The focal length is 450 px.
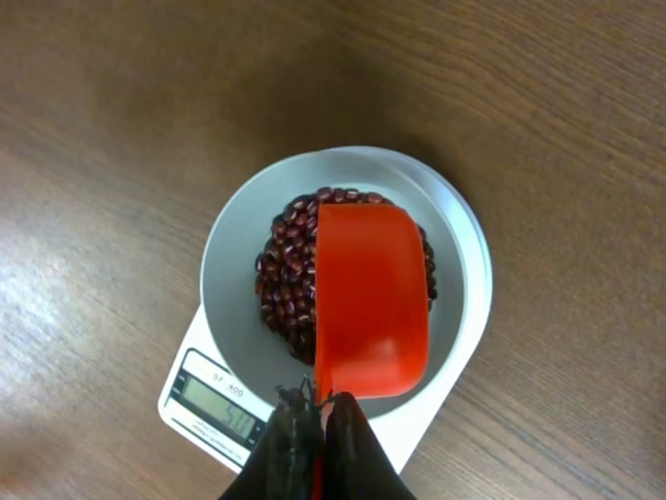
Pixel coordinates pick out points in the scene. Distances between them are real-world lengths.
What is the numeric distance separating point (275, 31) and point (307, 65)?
32 mm

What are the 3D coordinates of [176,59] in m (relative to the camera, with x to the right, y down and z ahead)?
(-0.106, -0.130, 0.303)

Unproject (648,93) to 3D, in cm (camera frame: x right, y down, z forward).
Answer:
(16.8, -8.3, 24.0)

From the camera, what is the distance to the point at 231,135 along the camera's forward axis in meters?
0.29

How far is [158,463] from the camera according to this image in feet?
1.03

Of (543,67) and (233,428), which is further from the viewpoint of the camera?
(233,428)

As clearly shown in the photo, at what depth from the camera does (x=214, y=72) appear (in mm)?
297

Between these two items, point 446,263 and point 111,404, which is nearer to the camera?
point 446,263

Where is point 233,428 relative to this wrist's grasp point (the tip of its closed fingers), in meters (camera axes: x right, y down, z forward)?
(-0.061, 0.077, 0.186)

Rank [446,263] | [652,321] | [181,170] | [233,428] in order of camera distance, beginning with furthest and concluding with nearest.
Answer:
[181,170] > [233,428] > [652,321] > [446,263]

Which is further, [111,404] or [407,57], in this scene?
[111,404]

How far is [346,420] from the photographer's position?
0.08m

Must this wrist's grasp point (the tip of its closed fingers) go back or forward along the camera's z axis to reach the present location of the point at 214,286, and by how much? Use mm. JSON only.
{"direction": "forward", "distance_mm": 119}

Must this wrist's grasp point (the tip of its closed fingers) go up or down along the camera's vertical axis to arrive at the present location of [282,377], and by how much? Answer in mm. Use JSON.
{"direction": "down", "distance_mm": 28}

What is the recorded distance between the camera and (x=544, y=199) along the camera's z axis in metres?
0.25

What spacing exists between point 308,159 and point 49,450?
31.4 cm

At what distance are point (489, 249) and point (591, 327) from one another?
2.73 inches

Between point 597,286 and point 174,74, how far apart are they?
0.967 feet

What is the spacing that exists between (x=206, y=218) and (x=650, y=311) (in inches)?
10.55

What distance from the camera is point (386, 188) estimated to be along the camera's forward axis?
0.22m

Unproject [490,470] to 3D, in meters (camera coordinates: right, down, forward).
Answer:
(0.092, 0.129, 0.264)

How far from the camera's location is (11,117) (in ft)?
1.10

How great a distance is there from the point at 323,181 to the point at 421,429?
147 mm

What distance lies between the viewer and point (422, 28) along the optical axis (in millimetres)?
265

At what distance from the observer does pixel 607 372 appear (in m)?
0.25

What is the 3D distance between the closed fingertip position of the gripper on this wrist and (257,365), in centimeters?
12.9

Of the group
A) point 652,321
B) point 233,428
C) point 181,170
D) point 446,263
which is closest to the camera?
point 446,263
